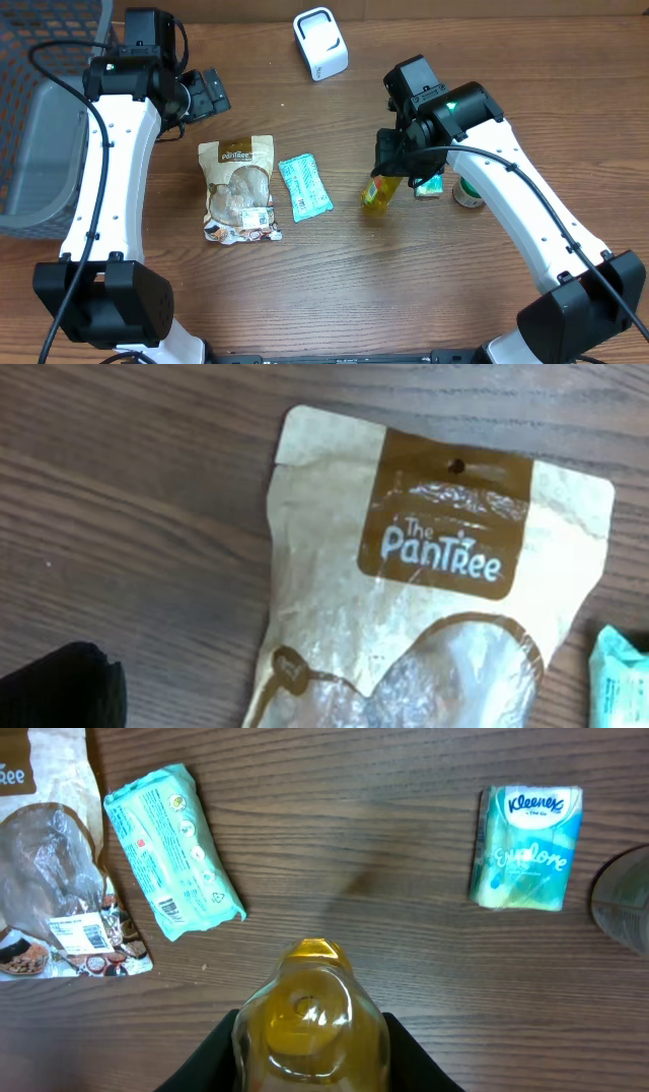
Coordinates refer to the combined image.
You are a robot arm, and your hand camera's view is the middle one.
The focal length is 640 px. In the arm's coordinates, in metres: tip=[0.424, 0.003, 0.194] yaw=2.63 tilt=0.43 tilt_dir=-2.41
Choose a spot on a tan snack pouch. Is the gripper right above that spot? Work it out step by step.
Tan snack pouch: at (427, 592)
Going straight down, the gripper lands at: (357, 518)
Error right in the image ~ 0.029 m
Error up in the image ~ -0.032 m
Image right, in the arm's axes = (cos(yaw), sin(yaw)) = (cos(2.63), sin(2.63)) = (-0.872, 0.490)
Image up, in the arm's axes = (-sin(yaw), cos(yaw)) = (-0.490, -0.872)
Move = error right * image right + error up * image up = 0.029 * (-0.872, 0.490) + (-0.032) * (-0.490, -0.872) = (-0.010, 0.042) m
Goal = tip + move = (0.424, 0.003) + (-0.010, 0.042) = (0.414, 0.045) m
Length of the move = sqrt((-0.010)**2 + 0.042**2) = 0.043 m
Lined up (within 0.02 m)? 0.043 >= 0.02, so no
